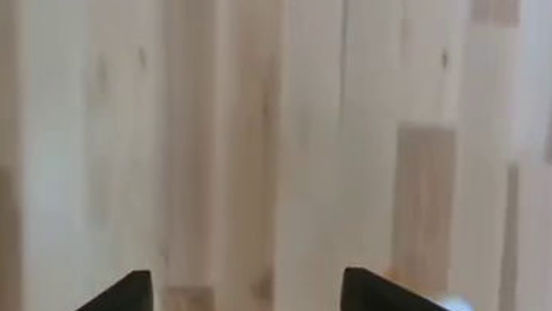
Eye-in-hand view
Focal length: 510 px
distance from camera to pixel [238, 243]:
352 millimetres
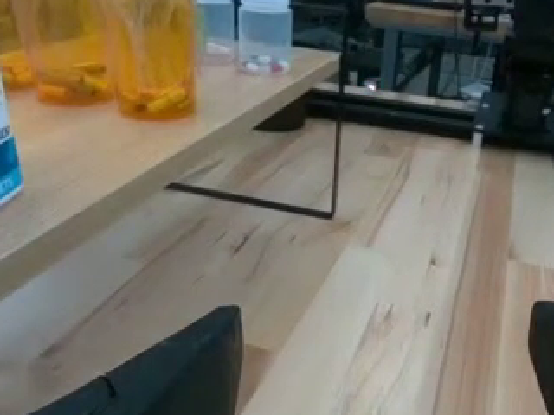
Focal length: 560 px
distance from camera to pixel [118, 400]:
69 millimetres
